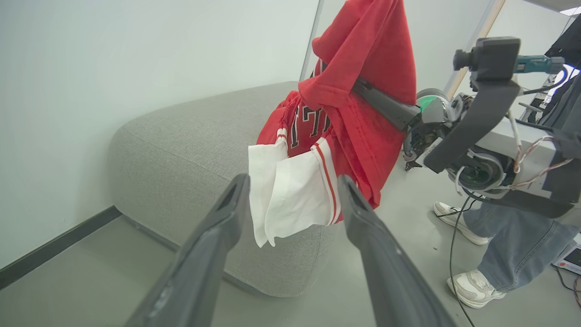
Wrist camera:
the point at (82, 97) camera range	43 centimetres
the point at (312, 315) camera distance	58 centimetres
nearest pick (the point at (448, 227), the point at (147, 98))	The point at (147, 98)
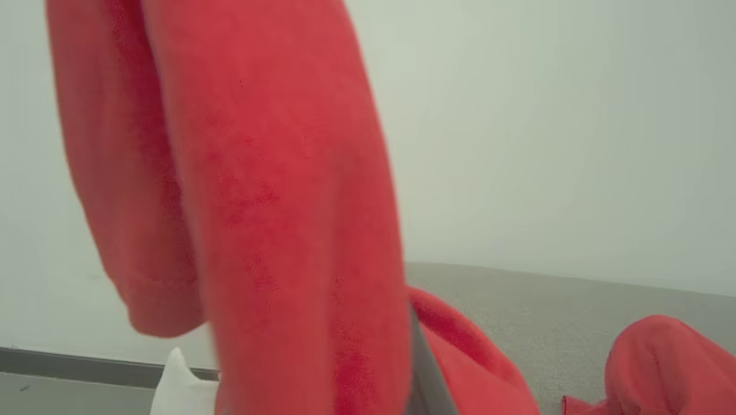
the point at (567, 342) camera range	44 centimetres
the point at (642, 126) camera distance	60 centimetres
nearest pick (the point at (102, 314), the point at (621, 401))	The point at (621, 401)
